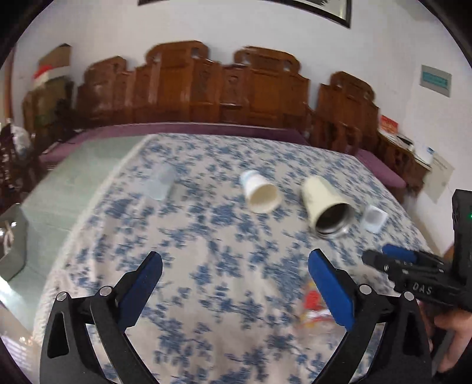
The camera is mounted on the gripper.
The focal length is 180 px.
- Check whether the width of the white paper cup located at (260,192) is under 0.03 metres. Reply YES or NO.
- NO
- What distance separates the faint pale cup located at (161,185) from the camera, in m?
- It's roughly 0.358 metres from the lens.
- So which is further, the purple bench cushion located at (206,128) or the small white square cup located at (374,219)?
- The purple bench cushion sits farther back.
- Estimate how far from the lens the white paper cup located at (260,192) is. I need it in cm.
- It's 35.2 centimetres away.
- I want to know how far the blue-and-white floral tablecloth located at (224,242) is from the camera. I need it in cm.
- Depth: 30.7 centimetres.
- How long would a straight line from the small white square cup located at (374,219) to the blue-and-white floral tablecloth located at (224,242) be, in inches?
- Looks like 14.4 inches.
